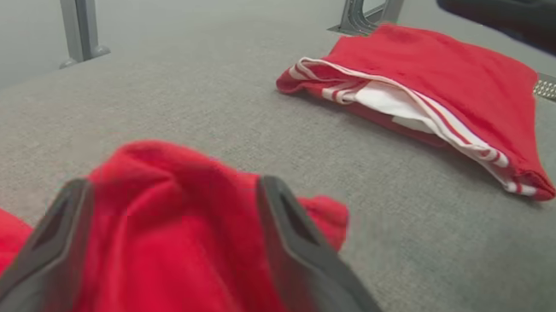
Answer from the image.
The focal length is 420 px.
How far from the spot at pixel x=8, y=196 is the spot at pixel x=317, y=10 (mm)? 1227 millimetres
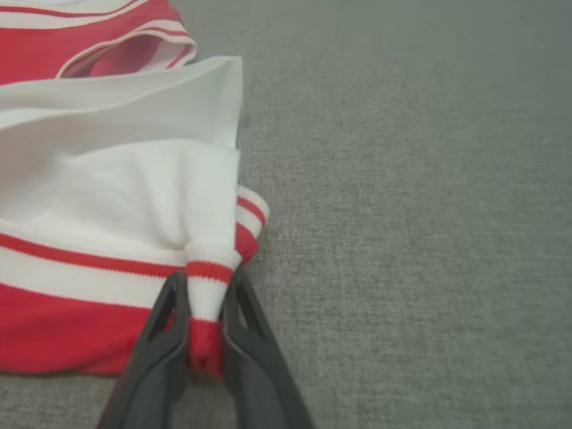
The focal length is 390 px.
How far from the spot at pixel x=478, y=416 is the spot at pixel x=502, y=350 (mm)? 20 millimetres
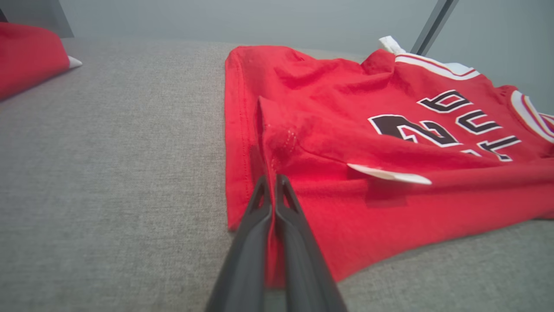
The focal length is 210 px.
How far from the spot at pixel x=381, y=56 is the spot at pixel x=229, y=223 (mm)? 245 millimetres
